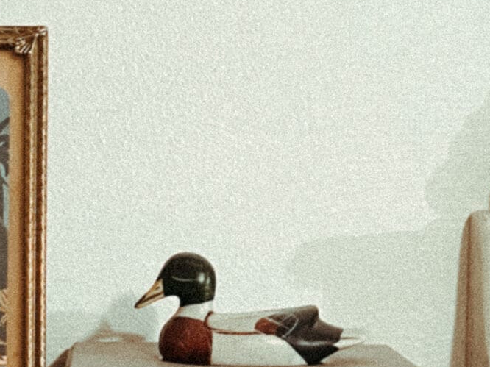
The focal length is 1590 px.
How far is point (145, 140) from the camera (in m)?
0.840
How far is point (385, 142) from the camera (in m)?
0.841
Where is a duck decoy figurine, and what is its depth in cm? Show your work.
Location: (232, 328)
Edges: (140, 298), (332, 352)
Span in the image = sqrt((332 - 140)**2 + (352 - 298)**2) = 199 px
True span ~ 9.4 cm
Distance = focal length * true span / span in the image = 1590 * 9.4 / 199 = 75.1 cm
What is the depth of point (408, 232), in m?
0.842
